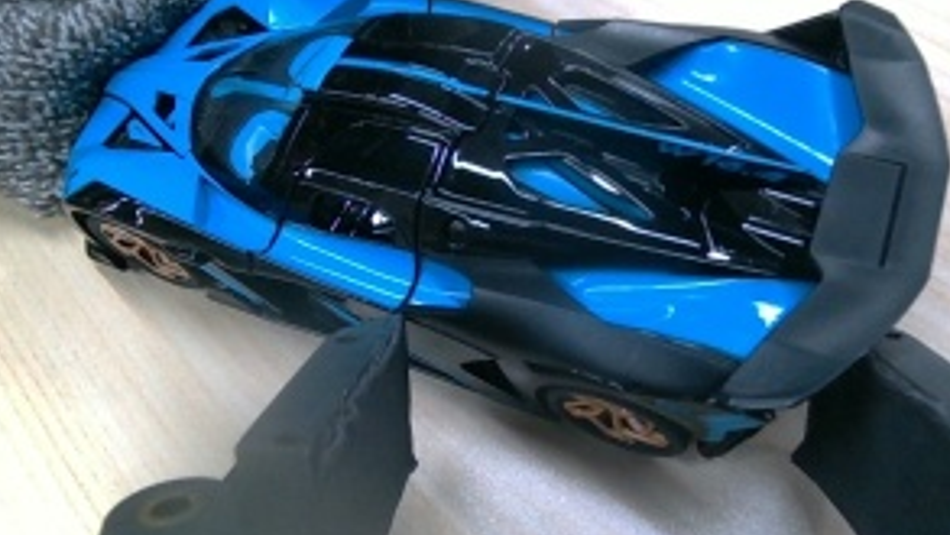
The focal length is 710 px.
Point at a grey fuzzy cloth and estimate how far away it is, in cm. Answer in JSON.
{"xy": [8, 14], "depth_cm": 13.6}
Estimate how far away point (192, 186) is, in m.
0.099
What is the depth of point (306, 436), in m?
0.066
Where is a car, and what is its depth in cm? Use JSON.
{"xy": [630, 199], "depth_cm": 8.6}
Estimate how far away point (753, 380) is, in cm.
7.4
